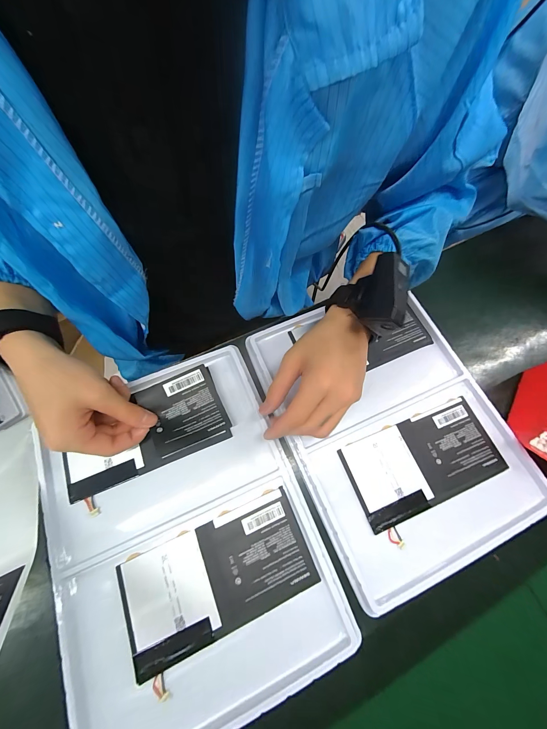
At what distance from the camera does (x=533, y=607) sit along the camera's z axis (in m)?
0.285

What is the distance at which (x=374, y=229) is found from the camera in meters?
0.292

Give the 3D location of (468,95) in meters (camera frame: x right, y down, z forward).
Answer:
(0.147, -0.202, 0.203)

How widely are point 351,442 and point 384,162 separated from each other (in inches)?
10.67

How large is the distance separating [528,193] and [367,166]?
1.068ft

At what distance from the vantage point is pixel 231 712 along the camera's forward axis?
22.3 cm

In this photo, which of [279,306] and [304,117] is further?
[279,306]

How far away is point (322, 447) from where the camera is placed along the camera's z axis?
31.1 cm

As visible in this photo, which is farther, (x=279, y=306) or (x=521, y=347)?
(x=521, y=347)

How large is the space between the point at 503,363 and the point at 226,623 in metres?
0.451

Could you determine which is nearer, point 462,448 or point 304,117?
point 304,117

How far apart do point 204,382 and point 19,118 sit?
230 millimetres

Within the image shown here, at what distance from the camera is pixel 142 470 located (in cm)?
28.8

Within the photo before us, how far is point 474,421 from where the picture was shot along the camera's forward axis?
324 millimetres

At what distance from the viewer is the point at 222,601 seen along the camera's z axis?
250 mm

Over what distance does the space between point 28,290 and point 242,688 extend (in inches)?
16.87

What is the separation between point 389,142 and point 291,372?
19.7cm

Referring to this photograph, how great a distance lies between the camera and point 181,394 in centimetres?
30.3

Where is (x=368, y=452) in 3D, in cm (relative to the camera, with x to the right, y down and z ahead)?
(11.0, 10.2, 31.1)

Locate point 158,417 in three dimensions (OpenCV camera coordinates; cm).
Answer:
(-12.4, 5.7, 29.2)

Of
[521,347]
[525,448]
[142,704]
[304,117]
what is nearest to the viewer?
[304,117]

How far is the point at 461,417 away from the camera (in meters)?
0.325

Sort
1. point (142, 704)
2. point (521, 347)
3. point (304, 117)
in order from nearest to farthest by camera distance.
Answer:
1. point (304, 117)
2. point (142, 704)
3. point (521, 347)
